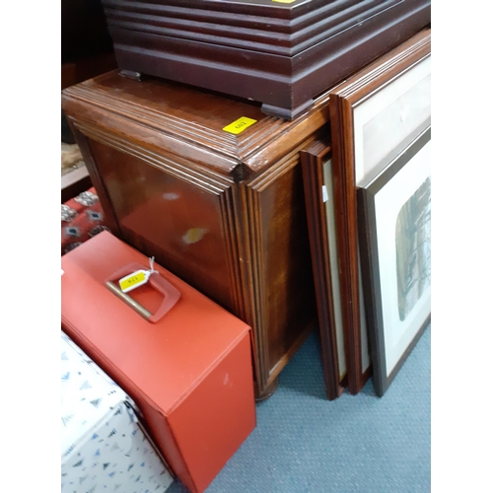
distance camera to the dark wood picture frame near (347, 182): 817 mm
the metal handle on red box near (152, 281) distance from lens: 918 mm
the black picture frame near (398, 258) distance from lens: 960 mm
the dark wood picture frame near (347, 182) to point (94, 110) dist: 350 mm
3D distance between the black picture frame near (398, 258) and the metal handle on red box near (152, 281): 372 mm
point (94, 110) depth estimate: 847 mm
